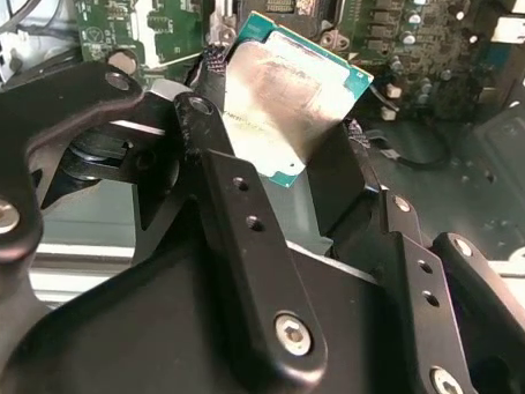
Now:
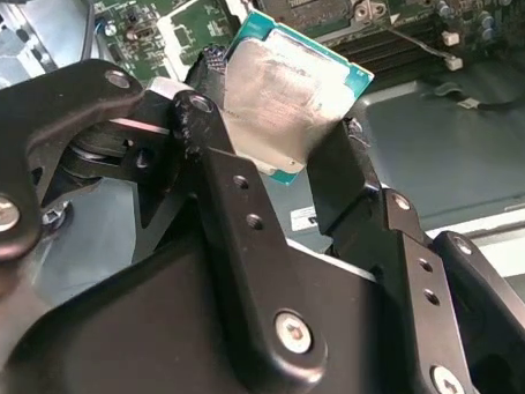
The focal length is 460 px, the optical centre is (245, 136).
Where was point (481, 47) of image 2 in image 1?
[413, 108]
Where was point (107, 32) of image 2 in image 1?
out of view
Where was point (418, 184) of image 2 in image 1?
hidden
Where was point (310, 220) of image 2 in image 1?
hidden
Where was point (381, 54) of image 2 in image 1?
hidden
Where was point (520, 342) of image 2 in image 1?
on the gripper
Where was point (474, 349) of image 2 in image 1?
on the gripper
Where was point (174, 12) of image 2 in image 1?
out of view
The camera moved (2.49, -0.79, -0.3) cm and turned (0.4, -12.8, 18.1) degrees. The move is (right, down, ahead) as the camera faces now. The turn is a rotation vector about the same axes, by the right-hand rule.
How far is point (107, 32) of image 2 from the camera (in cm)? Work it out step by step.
In image 1: out of view, so can't triangulate
Depth by eye ≈ 32.3 cm
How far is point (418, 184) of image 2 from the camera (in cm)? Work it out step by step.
In image 1: hidden, so can't triangulate
Depth by eye ≈ 26.9 cm
